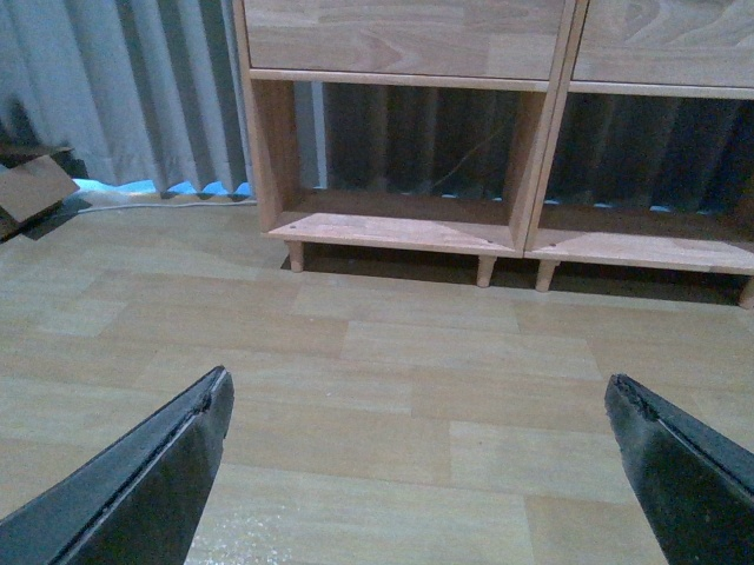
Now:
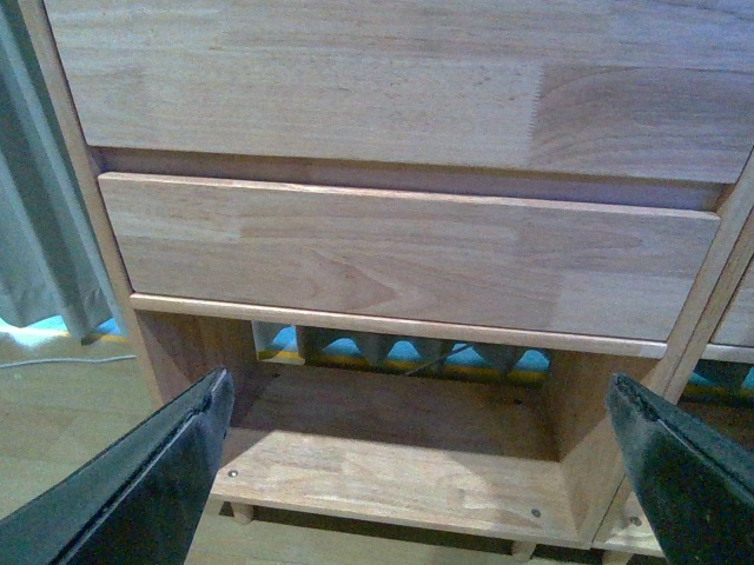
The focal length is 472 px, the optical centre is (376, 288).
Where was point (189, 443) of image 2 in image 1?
on the gripper
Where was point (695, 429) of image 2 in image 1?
on the gripper
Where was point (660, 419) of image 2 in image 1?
on the gripper
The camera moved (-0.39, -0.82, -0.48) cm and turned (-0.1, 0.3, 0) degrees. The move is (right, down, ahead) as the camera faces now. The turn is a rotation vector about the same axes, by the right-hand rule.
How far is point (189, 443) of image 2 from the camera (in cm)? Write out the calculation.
In image 1: it moves with the camera, so can't triangulate
Depth ~ 8.1 cm
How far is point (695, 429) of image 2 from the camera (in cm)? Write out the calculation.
In image 1: it moves with the camera, so can't triangulate
Depth ~ 8.1 cm
